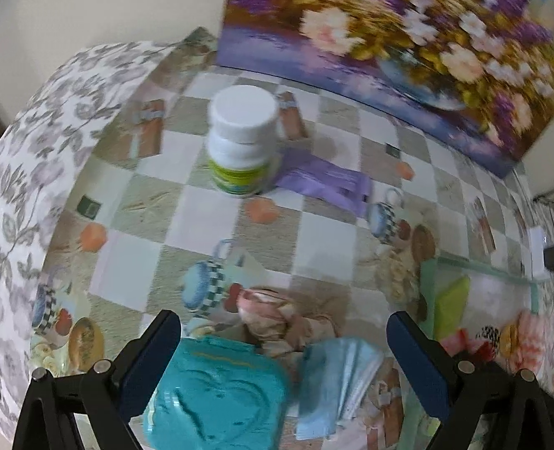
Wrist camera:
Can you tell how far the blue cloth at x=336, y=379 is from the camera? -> 171 mm.
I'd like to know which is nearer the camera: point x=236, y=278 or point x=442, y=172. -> Pretty sure it's point x=236, y=278.
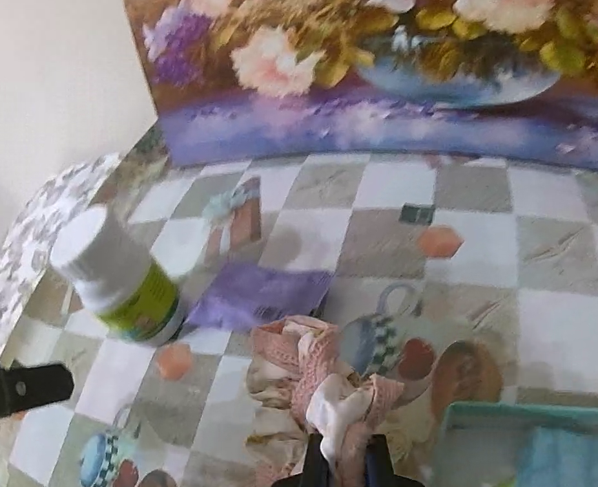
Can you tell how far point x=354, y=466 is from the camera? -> 94 mm.
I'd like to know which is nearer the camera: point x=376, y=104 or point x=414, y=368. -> Pretty sure it's point x=414, y=368.
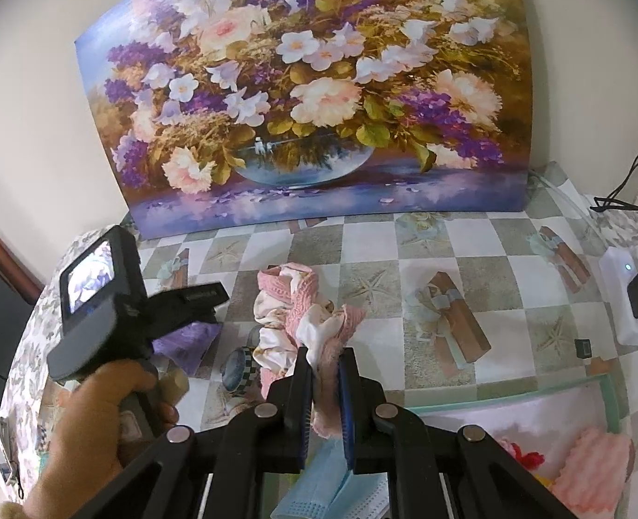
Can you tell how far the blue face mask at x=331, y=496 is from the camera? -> 121 mm.
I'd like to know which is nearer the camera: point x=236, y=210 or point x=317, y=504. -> Pretty sure it's point x=317, y=504.
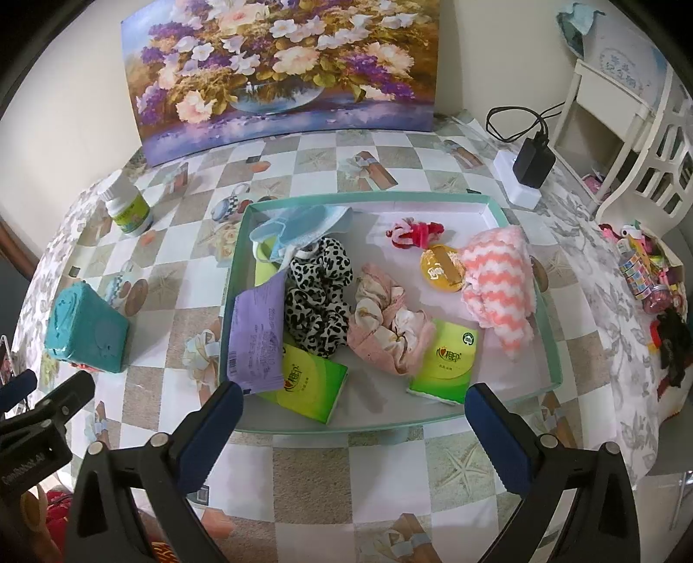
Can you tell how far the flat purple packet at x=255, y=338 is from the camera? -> 189 mm.
